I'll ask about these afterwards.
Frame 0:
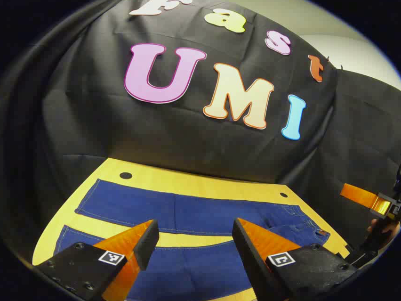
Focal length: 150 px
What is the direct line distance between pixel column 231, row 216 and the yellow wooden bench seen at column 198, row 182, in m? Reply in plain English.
The straight-line distance between pixel column 231, row 216 and the yellow wooden bench seen at column 198, row 182 is 0.219 m.

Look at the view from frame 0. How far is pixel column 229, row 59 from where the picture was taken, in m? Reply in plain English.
The camera's distance to pixel column 229, row 59 comes out to 0.452 m.

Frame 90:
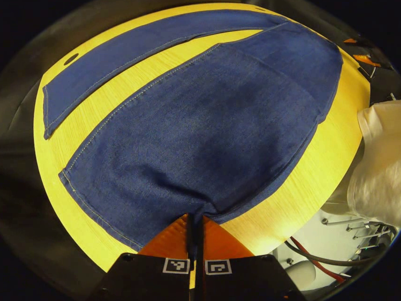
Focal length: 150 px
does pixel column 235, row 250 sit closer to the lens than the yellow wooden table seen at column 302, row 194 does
yep

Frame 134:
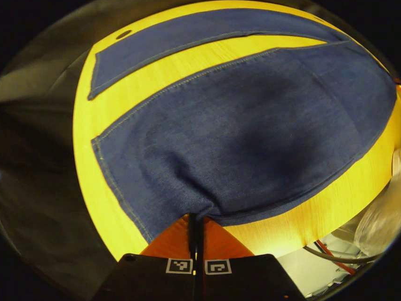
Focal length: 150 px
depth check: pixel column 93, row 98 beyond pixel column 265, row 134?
yep

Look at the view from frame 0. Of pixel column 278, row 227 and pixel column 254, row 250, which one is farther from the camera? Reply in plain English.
Comparing how far pixel column 254, row 250 and pixel column 278, row 227 are from the camera, the farther is pixel column 278, row 227.

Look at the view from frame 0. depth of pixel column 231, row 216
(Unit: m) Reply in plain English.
The distance from the camera to pixel column 231, row 216 is 0.425 m.

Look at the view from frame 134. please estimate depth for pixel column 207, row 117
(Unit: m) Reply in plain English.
Judging by eye, pixel column 207, row 117 is 0.162 m from the camera.

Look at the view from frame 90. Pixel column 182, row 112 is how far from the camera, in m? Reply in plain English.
The depth of pixel column 182, row 112 is 0.160 m.

